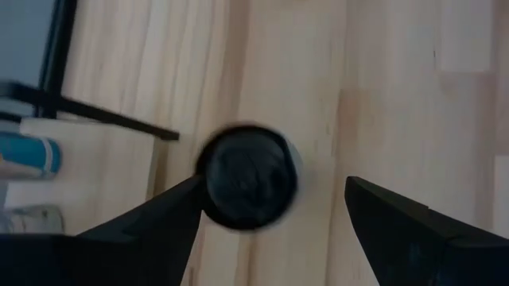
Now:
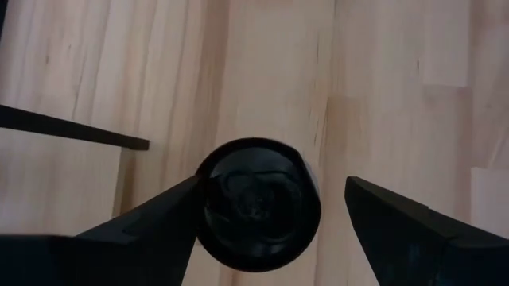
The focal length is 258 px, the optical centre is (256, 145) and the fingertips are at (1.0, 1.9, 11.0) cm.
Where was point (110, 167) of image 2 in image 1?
[144, 154]
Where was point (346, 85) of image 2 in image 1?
[359, 78]
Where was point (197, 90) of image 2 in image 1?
[220, 88]
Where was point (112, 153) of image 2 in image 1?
[147, 142]
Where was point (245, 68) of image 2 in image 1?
[263, 66]
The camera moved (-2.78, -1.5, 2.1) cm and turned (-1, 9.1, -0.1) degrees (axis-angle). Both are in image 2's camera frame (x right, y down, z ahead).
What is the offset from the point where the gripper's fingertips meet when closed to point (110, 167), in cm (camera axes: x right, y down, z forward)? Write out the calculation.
Same point in image 1: (144, 154)
Lens distortion: small, but the parallax is too slight for a reliable depth
Depth ≈ 22.9 cm
Right of the camera ≈ -13.1 cm
Down from the camera ≈ 1.9 cm
Offset = (right, down, depth) - fingertips = (-13.1, 1.9, 22.9) - (1.0, 1.9, 11.0) = (-14.1, 0.0, 11.9) cm
Between the fingers? no
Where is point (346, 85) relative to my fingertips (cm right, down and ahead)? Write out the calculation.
Same point in image 1: (359, 78)
Lens distortion: small
With the camera's turn undone = (359, 78) rotated by (1, -9.1, 0.1) degrees = (314, 77)
Shift in x = 314 - 346 = -32 px
Pixels from centre = 314 - 256 = 58 px
Depth = (focal length * move right - pixels from centre * move ahead) / shift = (258 * (-2.78) - 58 * 2.1) / (-32) = (-717.24 - 121.8) / (-32) = -839.04 / (-32) = 26.2 cm
Right of the camera = (x - centre x) * depth / focal length = (346 - 256) * 26.2 / 258 = 9.1 cm
Down from the camera = (y - centre y) * depth / focal length = (85 - 145) * 26.2 / 258 = -6.1 cm
Offset = (right, down, depth) - fingertips = (9.1, -6.1, 26.2) - (1.0, 1.9, 11.0) = (8.1, -8.0, 15.2) cm
Between the fingers? no
